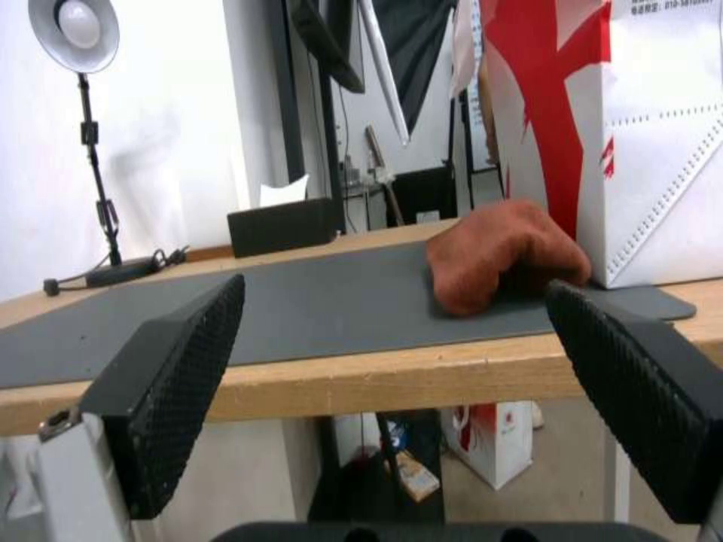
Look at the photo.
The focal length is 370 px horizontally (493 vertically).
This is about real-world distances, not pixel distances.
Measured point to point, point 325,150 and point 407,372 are 117.1 centimeters apart.
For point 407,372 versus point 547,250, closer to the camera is point 407,372.
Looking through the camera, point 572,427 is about 146.0 centimeters away.
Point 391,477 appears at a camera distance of 121.0 centimeters.
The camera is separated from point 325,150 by 133.5 centimeters.
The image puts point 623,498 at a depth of 84.7 centimeters.
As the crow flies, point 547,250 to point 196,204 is 90.3 centimeters.
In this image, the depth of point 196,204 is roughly 96.3 centimeters.
